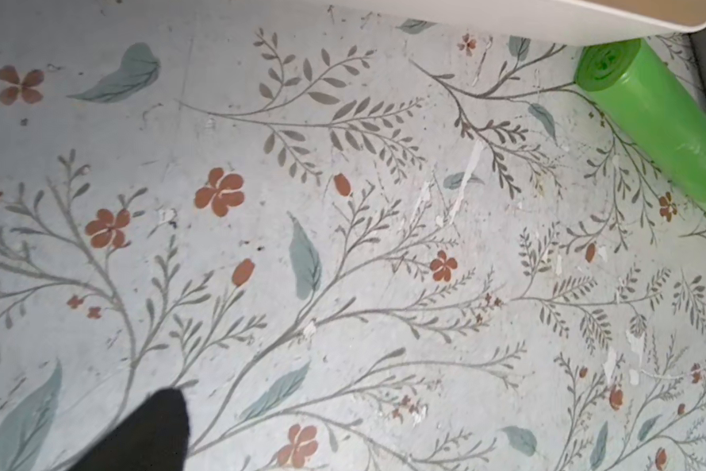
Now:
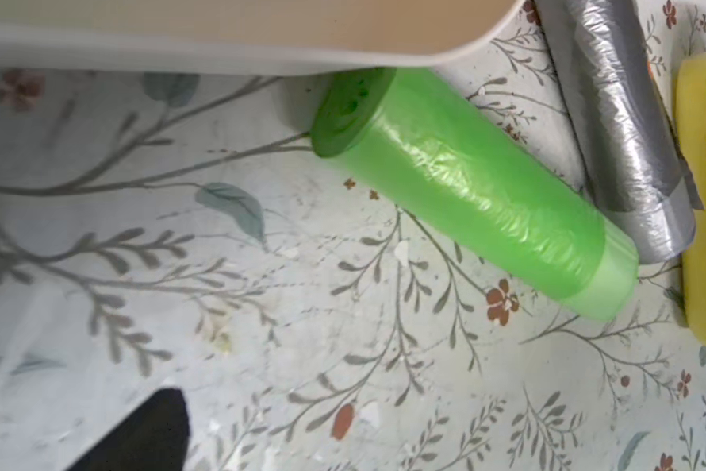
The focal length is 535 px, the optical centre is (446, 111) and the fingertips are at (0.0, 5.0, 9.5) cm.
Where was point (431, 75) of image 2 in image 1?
[650, 49]
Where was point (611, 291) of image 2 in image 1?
out of view
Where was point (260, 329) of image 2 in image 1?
[554, 187]
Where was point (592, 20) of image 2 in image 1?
out of view
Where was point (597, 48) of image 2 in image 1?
out of view
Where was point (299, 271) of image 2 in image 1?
[570, 160]
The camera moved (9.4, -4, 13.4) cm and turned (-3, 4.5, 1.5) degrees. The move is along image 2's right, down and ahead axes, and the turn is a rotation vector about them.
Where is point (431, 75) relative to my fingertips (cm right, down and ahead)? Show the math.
In image 1: (650, 49)
Lens distortion: small
Without the rotation = (650, 49) rotated by (3, -4.5, -1.5) degrees = (603, 18)
Parallax in x = 603 - 431 = 172 px
Pixels from centre = 603 - 446 = 157 px
Depth = (focal length * move right - pixels from centre * move ahead) / parallax = (535 * 9.4 - 157 * 13.4) / 172 = (5029 - 2103.8) / 172 = 2925.2 / 172 = 17.0 cm
Right of the camera = (x - centre x) * depth / focal length = (431 - 446) * 17.0 / 535 = -0.5 cm
Down from the camera = (y - centre y) * depth / focal length = (75 - 111) * 17.0 / 535 = -1.1 cm
Offset = (right, down, depth) - fingertips = (-0.5, -1.1, 17.0) - (0.0, 5.0, 9.5) = (-0.5, -6.1, 7.5) cm
Would the fingertips close on that exact spot? no
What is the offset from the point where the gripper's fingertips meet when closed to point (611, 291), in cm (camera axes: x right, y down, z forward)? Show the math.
In image 1: out of view, so can't triangulate
Depth: about 21.9 cm
Right of the camera: about 6.8 cm
Down from the camera: about 6.9 cm
Offset = (right, down, depth) - fingertips = (6.8, 6.9, 21.9) - (0.0, 5.0, 9.5) = (6.8, 1.9, 12.4) cm
Would the fingertips close on that exact spot? no
